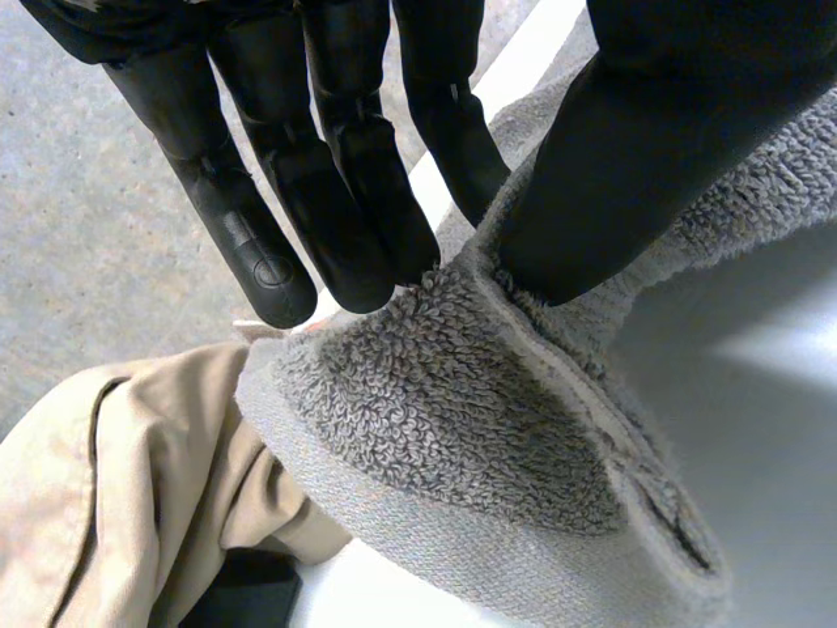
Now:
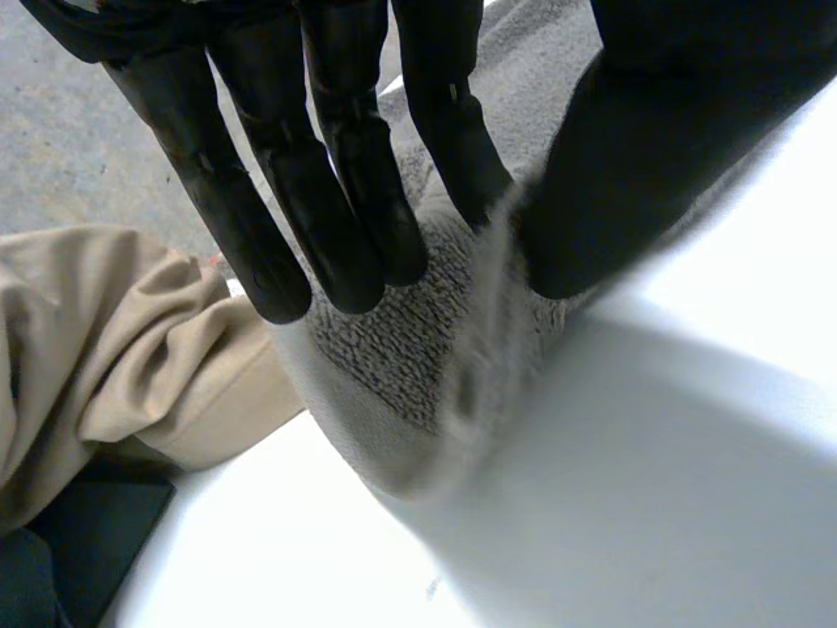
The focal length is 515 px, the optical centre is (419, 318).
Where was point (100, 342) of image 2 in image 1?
[230, 458]
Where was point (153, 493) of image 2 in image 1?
[282, 588]
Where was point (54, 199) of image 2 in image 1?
[160, 281]
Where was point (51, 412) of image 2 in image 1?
[190, 528]
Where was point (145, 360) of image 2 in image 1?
[266, 467]
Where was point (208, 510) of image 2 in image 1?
[336, 608]
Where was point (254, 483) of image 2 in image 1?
[378, 581]
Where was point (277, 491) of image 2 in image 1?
[403, 592]
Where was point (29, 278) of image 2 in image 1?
[162, 409]
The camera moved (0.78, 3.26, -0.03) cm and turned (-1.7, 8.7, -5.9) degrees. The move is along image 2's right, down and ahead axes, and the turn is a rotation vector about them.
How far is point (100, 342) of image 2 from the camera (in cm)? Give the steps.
Match in image 1: (230, 458)
Lens distortion: small
With the camera's turn undone = (230, 458) rotated by (1.7, -8.7, 5.9) degrees = (123, 426)
Parallax in y = 426 - 342 = 84 px
Pixels from centre = 426 - 318 = 108 px
Depth = (focal length · move down - pixels from centre · move ahead) / parallax = (515 · 3.26 - 108 · (-0.03)) / 84 = (1678.9 - (-3.24)) / 84 = 1682.14 / 84 = 20.0 cm
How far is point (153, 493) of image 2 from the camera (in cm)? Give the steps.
Match in image 1: (282, 588)
Lens distortion: small
With the camera's turn undone = (282, 588) rotated by (1.7, -8.7, 5.9) degrees = (169, 564)
Parallax in y = 564 - 493 = 71 px
Pixels from centre = 564 - 318 = 246 px
Depth = (focal length · move down - pixels from centre · move ahead) / parallax = (515 · 3.26 - 246 · (-0.03)) / 71 = (1678.9 - (-7.38)) / 71 = 1686.28 / 71 = 23.8 cm
